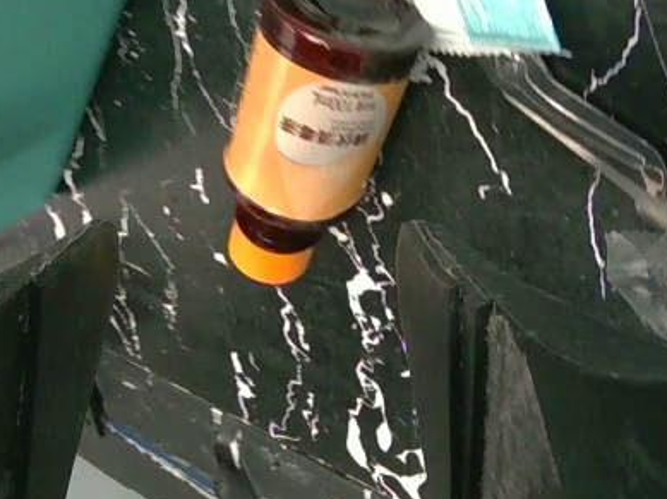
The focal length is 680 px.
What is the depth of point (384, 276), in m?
0.238
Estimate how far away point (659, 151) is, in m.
0.165
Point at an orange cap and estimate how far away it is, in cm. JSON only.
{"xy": [266, 266], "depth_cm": 22.1}
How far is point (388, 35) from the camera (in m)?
0.171
